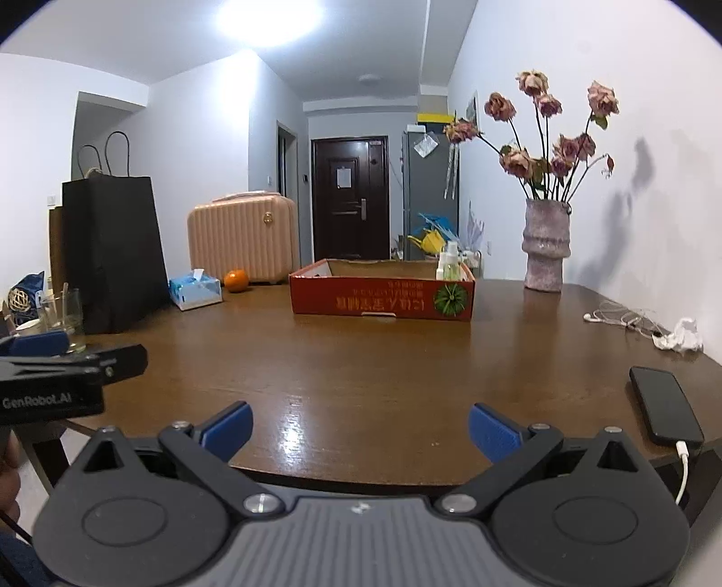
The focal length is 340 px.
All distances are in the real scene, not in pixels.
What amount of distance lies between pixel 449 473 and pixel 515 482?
0.183m

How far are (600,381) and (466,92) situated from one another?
9.617ft

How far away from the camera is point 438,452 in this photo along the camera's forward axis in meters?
0.255

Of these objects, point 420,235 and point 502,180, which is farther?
point 420,235

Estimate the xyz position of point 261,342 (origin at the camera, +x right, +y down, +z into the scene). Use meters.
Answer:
(-0.151, 0.028, 0.491)

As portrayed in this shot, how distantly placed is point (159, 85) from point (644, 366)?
173.06 inches

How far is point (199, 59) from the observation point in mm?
2337

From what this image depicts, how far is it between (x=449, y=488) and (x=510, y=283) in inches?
31.02

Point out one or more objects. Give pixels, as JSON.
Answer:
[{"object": "phone", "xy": [666, 411]}]

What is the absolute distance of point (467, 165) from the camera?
2.645 meters

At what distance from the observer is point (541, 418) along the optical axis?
28.6 centimetres

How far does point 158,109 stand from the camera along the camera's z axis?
2616 millimetres

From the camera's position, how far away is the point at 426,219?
2.849 meters

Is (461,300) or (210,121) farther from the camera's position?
(210,121)

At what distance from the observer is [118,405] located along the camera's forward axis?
0.306 meters

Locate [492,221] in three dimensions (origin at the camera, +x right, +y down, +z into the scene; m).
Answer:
(0.855, -0.670, 2.020)

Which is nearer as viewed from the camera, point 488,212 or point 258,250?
point 258,250

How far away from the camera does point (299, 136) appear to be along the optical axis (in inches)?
167.27
